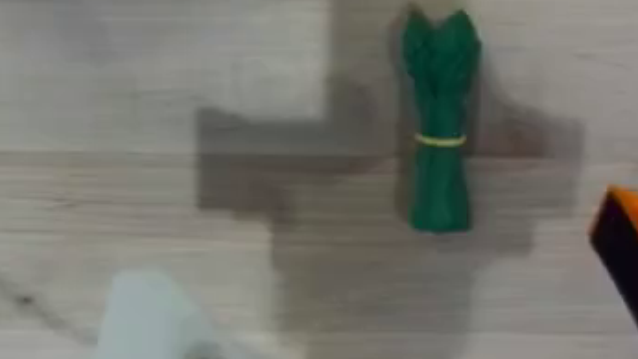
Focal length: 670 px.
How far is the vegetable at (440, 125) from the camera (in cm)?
30.5
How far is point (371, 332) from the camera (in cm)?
33.7
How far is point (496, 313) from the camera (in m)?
0.336
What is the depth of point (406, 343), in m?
0.339
